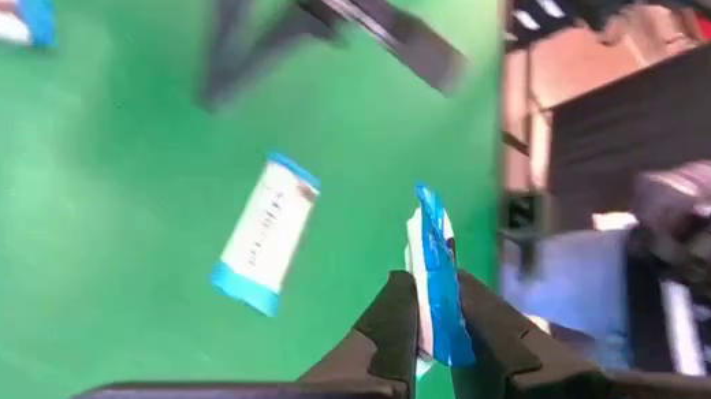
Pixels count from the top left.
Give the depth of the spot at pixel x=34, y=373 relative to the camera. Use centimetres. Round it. About 19 centimetres.
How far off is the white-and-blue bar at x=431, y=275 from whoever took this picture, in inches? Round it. About 3 inches.
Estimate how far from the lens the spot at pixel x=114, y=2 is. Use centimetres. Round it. About 24 centimetres.
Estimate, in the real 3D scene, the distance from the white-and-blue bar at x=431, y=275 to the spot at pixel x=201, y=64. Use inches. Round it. About 9 inches.
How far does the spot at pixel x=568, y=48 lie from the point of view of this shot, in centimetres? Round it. About 266 centimetres.
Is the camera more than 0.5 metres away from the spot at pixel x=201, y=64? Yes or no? No.
